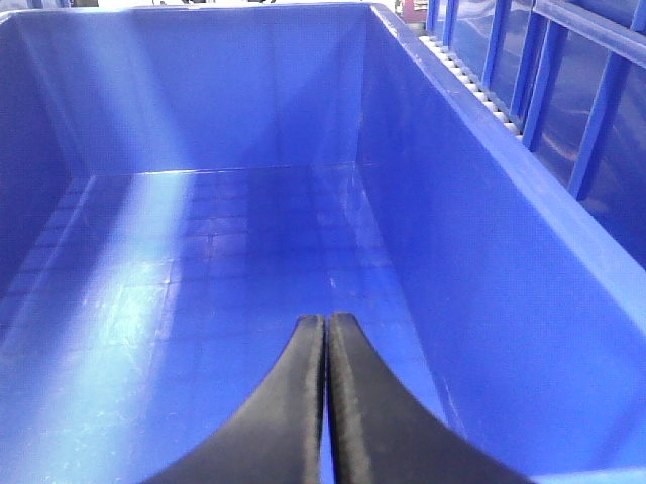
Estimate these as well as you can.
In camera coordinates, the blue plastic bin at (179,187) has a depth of 523 millimetres.
